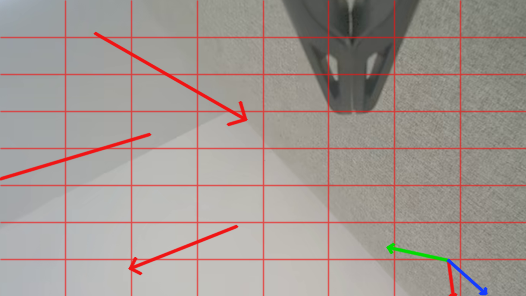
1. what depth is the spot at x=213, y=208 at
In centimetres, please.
72.9 cm
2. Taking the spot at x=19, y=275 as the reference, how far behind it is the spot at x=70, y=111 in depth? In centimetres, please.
25.9 cm
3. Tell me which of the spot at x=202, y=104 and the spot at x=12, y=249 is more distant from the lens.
the spot at x=202, y=104
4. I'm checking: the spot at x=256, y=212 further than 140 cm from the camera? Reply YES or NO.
NO
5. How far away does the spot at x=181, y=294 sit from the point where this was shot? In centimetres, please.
63.0 cm
